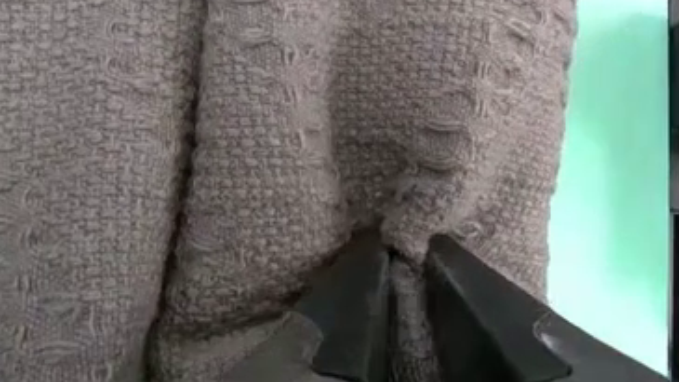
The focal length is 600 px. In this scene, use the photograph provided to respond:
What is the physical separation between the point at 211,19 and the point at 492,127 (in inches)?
2.00

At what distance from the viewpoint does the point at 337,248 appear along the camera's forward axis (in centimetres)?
10.2

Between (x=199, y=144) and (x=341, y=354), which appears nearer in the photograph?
(x=341, y=354)

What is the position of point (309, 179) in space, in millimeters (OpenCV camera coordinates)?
(-5, -2, 100)

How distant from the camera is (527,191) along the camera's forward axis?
0.353ft

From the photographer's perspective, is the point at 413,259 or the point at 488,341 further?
the point at 413,259

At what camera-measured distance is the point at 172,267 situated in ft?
0.347

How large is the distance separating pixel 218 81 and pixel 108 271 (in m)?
0.036

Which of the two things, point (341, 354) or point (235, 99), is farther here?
point (235, 99)

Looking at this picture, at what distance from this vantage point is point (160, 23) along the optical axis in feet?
0.339

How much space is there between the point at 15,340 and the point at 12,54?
0.045m

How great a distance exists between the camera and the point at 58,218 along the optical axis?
9.7 cm

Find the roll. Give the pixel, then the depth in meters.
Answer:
(389, 200), 0.105 meters

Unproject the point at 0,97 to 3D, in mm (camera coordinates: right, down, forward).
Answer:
(-53, -15, 95)

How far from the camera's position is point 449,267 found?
0.089 metres

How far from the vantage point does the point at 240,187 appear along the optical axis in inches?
3.87

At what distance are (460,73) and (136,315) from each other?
0.221 ft

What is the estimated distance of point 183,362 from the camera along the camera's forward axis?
0.101 meters
